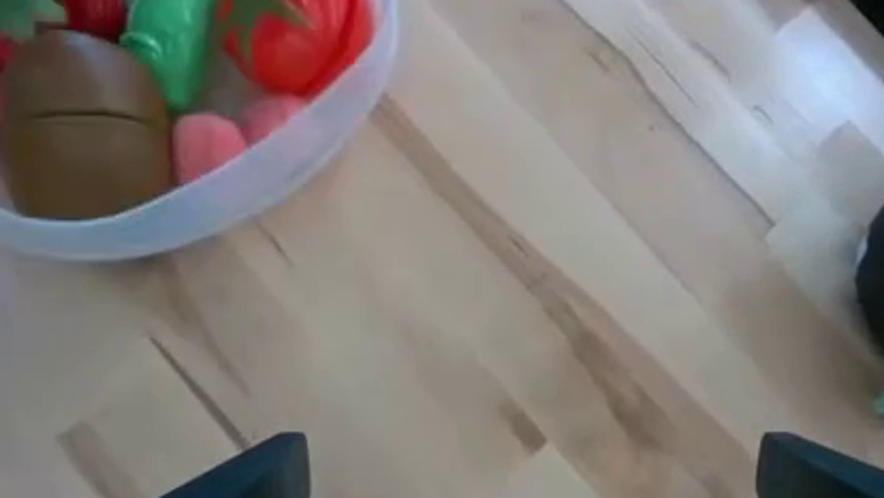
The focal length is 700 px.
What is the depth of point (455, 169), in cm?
28.4
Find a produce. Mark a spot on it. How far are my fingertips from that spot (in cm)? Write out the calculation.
Where the fingertips would meet: at (555, 466), depth ~ 10.9 cm
Produce: at (86, 152), depth ~ 21.4 cm
Ahead = object depth - fingertip depth = 21.4 - 10.9 = 10.5 cm
Right of the fingertips ~ -13.5 cm
Down from the fingertips ~ -7.9 cm
Distance = sqrt(ahead**2 + right**2 + down**2) = sqrt(10.5**2 + (-13.5)**2 + (-7.9)**2) = 18.8 cm
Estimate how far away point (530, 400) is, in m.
0.267
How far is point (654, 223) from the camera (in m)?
0.296
